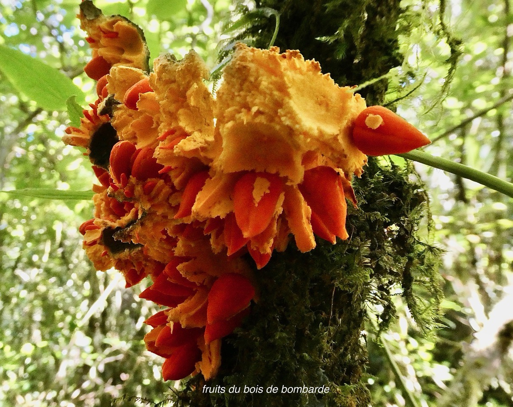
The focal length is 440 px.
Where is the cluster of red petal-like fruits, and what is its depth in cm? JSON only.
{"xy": [159, 247], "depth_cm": 12.3}
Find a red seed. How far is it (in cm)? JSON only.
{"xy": [385, 133], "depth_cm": 10.1}
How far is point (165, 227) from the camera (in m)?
0.116
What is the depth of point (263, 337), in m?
0.123
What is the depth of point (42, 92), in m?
0.175
